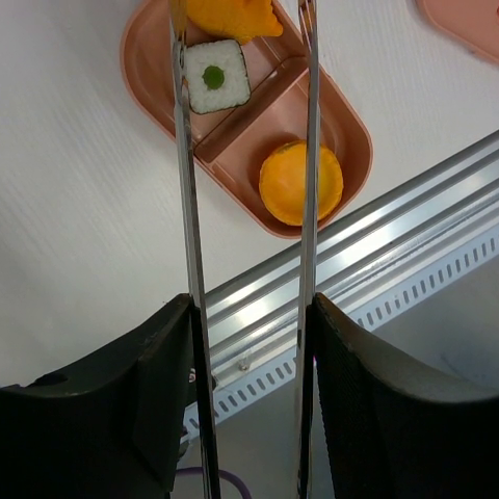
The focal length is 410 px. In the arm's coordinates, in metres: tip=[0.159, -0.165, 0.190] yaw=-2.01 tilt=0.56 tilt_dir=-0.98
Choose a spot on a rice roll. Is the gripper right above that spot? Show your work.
Rice roll: at (217, 78)
Where the gripper would land: (181, 190)
Offset right in the picture: about 0.026 m
Offset up in the picture: about 0.077 m
Picture right, in the arm's axes = (cos(yaw), sin(yaw)) = (cos(-2.01), sin(-2.01)) = (-0.425, -0.905)
Picture up, in the arm's axes = (-sin(yaw), cos(yaw)) = (0.905, -0.425)
Move = offset right * picture right + offset up * picture up = 0.026 * (-0.425, -0.905) + 0.077 * (0.905, -0.425) = (0.059, -0.056) m
Goal = tip + move = (0.159, -0.165) + (0.059, -0.056) = (0.218, -0.221) m
Length of the move = sqrt(0.059^2 + (-0.056)^2) = 0.081 m
Lined up (within 0.02 m)? 0.081 >= 0.02, so no
